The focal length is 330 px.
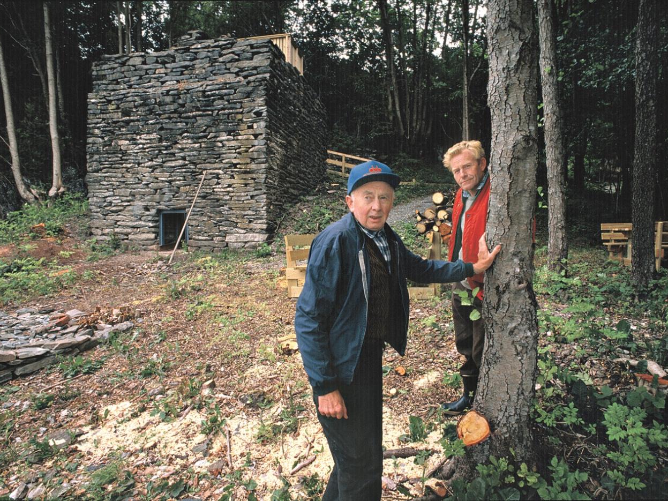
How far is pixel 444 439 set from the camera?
2134 mm

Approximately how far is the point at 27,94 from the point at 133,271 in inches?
541

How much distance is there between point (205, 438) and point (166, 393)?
0.96 m

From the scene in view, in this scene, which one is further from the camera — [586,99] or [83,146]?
[83,146]

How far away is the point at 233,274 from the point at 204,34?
7736 millimetres

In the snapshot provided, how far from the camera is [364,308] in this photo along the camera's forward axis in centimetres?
165

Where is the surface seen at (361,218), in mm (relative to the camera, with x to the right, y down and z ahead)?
(151, -171, 1781)

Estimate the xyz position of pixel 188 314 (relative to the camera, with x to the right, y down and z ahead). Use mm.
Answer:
(-2403, 1071, 5616)

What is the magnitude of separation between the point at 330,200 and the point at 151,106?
633 centimetres

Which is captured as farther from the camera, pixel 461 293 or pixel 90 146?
pixel 90 146

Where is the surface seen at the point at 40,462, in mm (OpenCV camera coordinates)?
(-2350, 1699, 2752)

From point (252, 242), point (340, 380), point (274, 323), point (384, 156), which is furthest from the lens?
point (384, 156)

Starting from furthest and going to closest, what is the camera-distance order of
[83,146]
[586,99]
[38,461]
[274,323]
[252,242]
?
[83,146], [586,99], [252,242], [274,323], [38,461]

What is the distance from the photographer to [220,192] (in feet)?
32.5

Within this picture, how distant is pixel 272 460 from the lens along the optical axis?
262 centimetres

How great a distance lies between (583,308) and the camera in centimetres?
315

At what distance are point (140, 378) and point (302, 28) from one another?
23538mm

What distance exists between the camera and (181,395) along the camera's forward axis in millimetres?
3500

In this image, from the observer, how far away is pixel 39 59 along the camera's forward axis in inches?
608

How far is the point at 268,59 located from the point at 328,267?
980cm

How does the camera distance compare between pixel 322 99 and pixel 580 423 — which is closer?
pixel 580 423

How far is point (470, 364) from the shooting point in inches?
105

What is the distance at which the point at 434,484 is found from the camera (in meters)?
2.17
